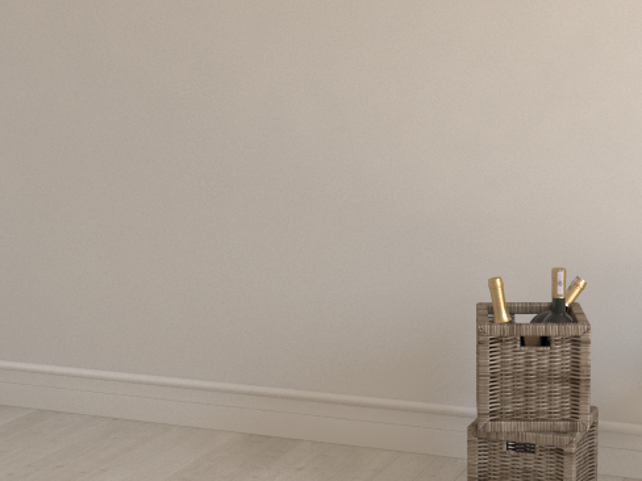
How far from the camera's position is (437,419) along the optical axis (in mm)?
3473

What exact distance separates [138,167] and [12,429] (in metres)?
0.94

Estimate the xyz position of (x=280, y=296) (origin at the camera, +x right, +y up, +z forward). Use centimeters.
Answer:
(-12, -17, 366)

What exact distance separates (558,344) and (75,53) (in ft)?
6.34

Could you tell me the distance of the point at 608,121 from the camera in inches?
123

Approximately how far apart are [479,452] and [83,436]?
145 cm

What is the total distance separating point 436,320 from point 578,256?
18.8 inches

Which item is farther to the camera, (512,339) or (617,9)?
(617,9)

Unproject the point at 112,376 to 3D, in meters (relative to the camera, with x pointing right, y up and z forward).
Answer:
(-0.68, -0.45, 3.95)

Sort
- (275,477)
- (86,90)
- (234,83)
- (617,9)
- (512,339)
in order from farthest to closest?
(86,90) → (234,83) → (275,477) → (617,9) → (512,339)

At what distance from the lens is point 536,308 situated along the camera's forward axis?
3028mm

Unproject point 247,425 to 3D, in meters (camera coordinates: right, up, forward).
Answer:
(-0.23, -0.58, 3.76)

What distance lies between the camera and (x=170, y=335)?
3853 mm

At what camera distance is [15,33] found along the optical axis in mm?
3947

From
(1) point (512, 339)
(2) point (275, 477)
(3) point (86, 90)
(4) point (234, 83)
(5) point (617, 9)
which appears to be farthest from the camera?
(3) point (86, 90)

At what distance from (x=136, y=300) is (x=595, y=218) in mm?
1555

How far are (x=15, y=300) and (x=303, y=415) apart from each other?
113cm

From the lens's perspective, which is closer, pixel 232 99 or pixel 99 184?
pixel 232 99

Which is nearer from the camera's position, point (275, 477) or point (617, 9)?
point (617, 9)

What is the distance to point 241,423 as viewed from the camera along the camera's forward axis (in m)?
3.77

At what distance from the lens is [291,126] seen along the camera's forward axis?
3554 mm

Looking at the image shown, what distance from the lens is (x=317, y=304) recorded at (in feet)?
11.8

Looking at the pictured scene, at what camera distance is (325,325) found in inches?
142
